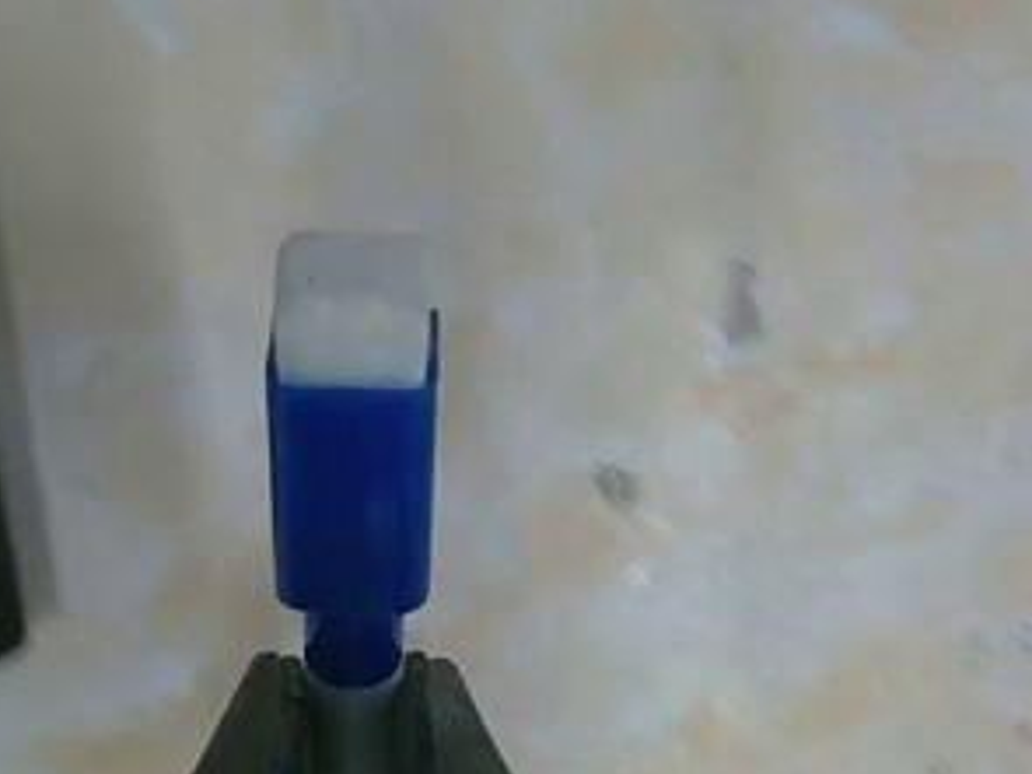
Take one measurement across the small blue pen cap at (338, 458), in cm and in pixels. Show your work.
Actual size ≈ 1.2 cm
Edge pixels: (271, 458), (432, 458)
Apparent size = 432 - 271 = 161 px
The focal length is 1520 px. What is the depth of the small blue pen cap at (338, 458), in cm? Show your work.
Depth = focal length · actual size / apparent size = 1520 · 1.2 / 161 = 11.3 cm
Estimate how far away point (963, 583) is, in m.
0.185
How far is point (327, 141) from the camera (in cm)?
16.4
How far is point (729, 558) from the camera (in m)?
0.179
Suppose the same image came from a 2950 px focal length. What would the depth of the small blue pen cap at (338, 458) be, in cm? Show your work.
Depth = focal length · actual size / apparent size = 2950 · 1.2 / 161 = 22.0 cm
